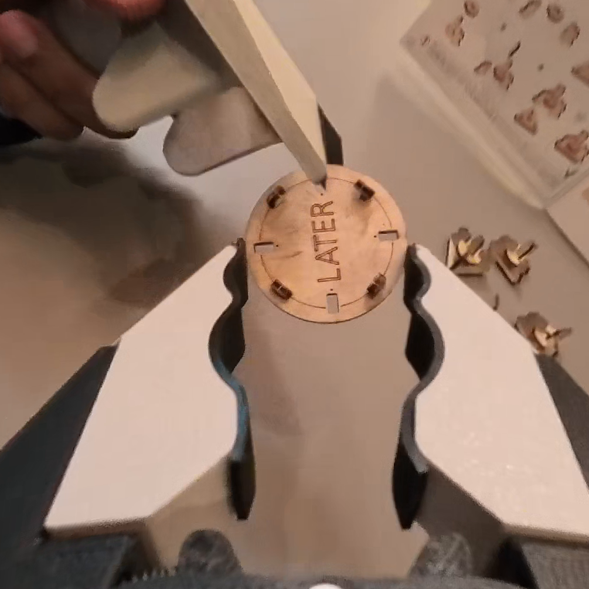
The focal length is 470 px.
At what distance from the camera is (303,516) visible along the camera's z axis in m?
0.184

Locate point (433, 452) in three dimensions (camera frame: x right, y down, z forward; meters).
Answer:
(0.022, 0.024, 0.071)

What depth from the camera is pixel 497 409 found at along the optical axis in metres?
0.077

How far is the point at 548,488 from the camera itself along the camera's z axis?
0.211 ft

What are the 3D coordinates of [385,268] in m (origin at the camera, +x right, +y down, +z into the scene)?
(0.031, -0.009, 0.151)

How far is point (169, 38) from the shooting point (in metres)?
0.147

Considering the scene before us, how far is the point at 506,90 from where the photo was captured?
34.4cm

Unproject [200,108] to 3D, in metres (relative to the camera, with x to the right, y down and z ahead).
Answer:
(-0.035, -0.074, 0.188)

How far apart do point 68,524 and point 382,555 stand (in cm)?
15.5

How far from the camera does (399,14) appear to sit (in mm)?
444

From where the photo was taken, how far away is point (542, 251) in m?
0.326

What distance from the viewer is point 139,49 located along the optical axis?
15.0 cm

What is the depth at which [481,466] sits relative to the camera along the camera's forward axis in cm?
6.8
